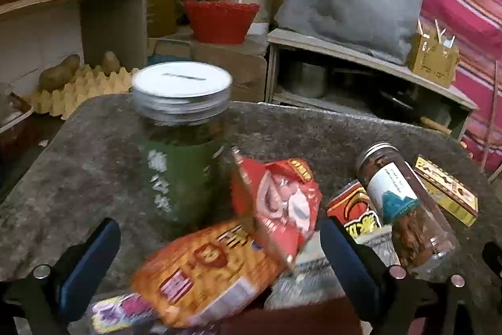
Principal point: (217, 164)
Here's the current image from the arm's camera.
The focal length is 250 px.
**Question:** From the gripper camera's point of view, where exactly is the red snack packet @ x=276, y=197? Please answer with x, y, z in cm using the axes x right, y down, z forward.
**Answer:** [3.7, 3.0, 15.9]

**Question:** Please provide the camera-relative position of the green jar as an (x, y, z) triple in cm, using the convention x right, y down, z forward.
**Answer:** [-1.9, -2.6, 12.6]

